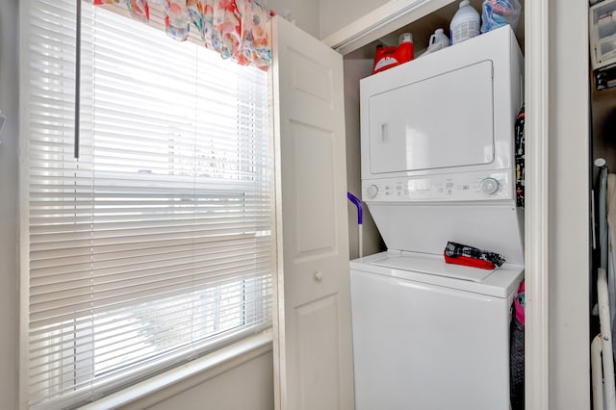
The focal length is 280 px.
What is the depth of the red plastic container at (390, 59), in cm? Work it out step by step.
Endpoints: (374, 60), (413, 54)
Actual span ≈ 24.5 cm
Span in the image = √((413 - 374)² + (60 - 54)²) = 39 px
Distance = focal length · actual span / span in the image = 280 · 24.5 / 39 = 175.9 cm
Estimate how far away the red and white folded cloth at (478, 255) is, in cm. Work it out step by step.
Endpoints: (443, 251), (505, 261)
Actual span ≈ 33.1 cm
Span in the image = √((505 - 443)² + (261 - 251)²) = 63 px
Distance = focal length · actual span / span in the image = 280 · 33.1 / 63 = 147.1 cm
